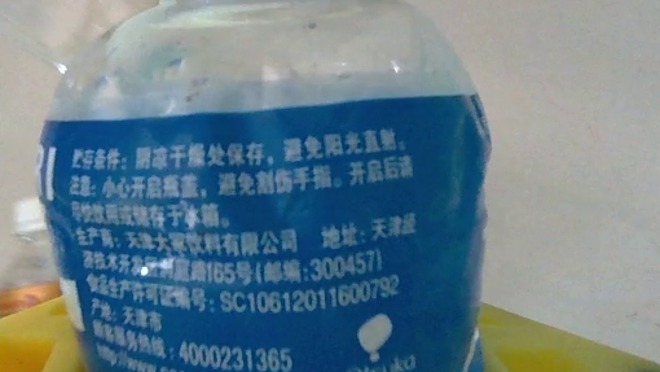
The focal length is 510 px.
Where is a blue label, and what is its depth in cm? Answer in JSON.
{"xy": [269, 267], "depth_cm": 4.8}
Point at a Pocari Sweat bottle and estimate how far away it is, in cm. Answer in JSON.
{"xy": [264, 152], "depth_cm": 5.0}
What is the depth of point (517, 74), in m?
0.219
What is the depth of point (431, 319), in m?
0.053
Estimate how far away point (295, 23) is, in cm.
6.3
